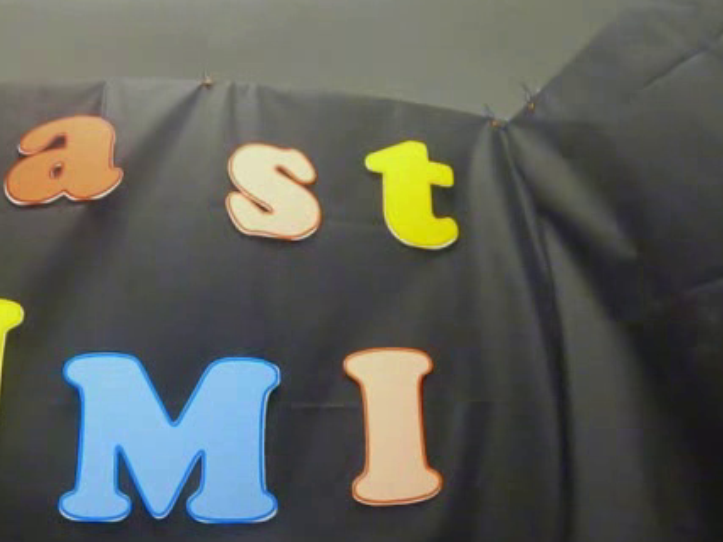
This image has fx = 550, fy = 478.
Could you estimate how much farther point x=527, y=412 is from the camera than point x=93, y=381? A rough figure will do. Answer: about 17 centimetres
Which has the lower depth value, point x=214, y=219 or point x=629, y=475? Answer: point x=629, y=475
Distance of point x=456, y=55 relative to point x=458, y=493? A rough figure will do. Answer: about 230 centimetres
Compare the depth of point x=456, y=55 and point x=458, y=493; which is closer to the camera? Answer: point x=458, y=493
